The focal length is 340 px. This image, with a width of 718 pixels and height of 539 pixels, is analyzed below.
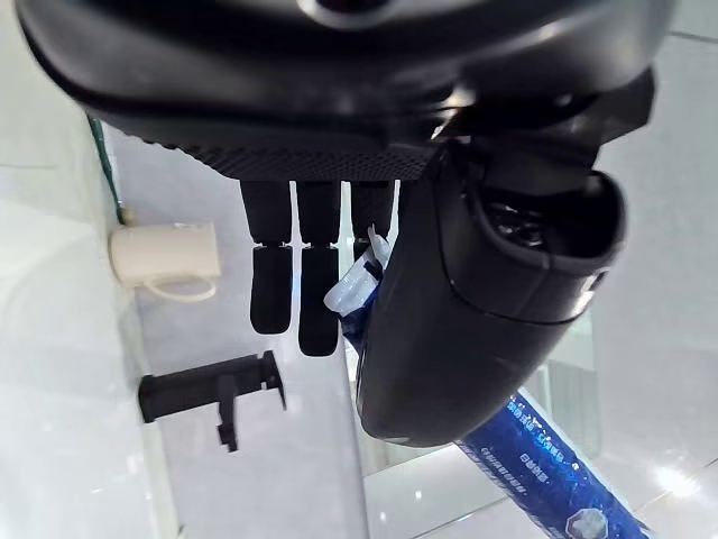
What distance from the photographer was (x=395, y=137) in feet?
0.177

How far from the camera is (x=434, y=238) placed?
54 mm

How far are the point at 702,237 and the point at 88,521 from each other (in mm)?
1348

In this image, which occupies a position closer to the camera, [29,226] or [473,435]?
[473,435]

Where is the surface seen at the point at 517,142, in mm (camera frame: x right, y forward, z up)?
(21, 49, 20)

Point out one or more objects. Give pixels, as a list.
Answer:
- tube [539, 460]

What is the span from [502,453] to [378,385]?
5.3 cm

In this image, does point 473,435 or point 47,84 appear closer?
point 473,435

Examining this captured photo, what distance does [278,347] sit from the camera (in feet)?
1.874

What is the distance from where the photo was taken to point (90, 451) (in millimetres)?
395

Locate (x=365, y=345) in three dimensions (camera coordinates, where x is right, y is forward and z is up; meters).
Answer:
(-0.002, 0.082, -0.015)

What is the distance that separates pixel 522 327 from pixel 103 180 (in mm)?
560

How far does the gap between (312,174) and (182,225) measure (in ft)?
1.430

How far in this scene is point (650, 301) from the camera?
0.837 meters

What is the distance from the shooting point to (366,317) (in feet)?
0.371

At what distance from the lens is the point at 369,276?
115 mm

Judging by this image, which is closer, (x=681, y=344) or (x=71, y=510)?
(x=71, y=510)

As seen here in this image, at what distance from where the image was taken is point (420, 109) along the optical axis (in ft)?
0.156
